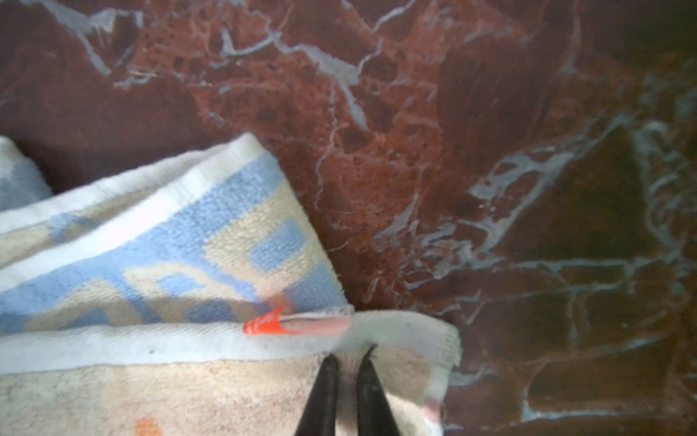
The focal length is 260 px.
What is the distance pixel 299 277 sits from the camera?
0.273ft

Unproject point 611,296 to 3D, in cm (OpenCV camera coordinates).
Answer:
(8.5, 2.4, 8.6)

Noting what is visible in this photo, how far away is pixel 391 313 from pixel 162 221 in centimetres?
7.8

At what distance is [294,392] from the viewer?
9.2cm

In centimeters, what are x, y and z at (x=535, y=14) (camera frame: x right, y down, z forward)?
(5.1, -5.2, 7.3)

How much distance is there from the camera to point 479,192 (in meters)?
0.083

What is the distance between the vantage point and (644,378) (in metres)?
0.091

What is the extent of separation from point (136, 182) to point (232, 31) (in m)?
0.055

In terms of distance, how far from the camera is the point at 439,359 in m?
0.091

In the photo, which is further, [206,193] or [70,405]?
[70,405]

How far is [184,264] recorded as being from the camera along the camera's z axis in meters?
0.082

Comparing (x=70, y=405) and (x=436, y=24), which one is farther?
(x=70, y=405)

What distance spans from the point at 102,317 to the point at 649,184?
0.599 ft

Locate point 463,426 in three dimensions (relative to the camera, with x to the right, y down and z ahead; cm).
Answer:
(4.4, 7.5, 10.1)

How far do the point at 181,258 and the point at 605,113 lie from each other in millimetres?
132

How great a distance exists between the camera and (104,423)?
98 mm

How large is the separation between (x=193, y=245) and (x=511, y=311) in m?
0.106

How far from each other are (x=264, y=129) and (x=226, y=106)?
0.014m

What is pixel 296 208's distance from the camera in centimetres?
8.1

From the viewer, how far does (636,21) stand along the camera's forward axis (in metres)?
0.072
